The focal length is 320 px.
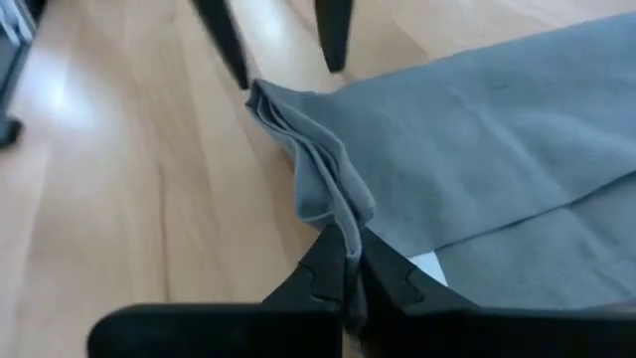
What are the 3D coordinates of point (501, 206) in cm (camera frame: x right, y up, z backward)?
(7.0, -1.0, -12.4)

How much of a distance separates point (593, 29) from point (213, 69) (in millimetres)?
223

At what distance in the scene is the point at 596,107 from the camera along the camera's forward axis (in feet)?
0.464

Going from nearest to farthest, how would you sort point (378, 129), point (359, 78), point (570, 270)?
point (570, 270)
point (378, 129)
point (359, 78)

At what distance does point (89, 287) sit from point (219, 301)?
0.064 metres

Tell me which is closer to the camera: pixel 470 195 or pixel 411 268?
pixel 411 268

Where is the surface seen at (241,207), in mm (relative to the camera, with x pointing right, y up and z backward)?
(-36, -13, -152)

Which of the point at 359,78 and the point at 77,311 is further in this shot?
the point at 359,78

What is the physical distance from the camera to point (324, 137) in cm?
14.1

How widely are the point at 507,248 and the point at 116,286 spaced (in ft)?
0.526

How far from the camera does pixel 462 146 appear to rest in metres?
0.142

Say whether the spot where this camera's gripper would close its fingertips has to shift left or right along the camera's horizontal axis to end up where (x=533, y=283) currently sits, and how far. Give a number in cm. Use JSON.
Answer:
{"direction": "right", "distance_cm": 6.2}

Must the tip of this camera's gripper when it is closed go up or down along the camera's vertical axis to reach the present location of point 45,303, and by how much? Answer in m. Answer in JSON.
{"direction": "down", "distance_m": 0.036}

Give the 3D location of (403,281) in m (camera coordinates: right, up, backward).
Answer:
(0.018, -0.021, -0.067)

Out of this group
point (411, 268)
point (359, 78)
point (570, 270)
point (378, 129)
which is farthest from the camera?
point (359, 78)

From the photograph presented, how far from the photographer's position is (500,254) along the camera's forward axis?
0.115m

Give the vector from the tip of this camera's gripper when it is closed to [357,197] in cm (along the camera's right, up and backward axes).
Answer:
(0.4, 1.2, -1.2)

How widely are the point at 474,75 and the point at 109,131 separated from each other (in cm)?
21.9

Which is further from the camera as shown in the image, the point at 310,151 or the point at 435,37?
the point at 435,37

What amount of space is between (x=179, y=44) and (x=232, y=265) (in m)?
0.201

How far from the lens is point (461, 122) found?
150mm

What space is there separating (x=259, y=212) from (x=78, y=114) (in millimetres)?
173

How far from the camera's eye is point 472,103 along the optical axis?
154 millimetres

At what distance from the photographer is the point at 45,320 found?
13.7 cm

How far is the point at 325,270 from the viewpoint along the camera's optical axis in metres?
0.071

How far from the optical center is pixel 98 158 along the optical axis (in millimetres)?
193

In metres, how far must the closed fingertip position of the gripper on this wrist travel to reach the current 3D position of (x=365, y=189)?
0.022
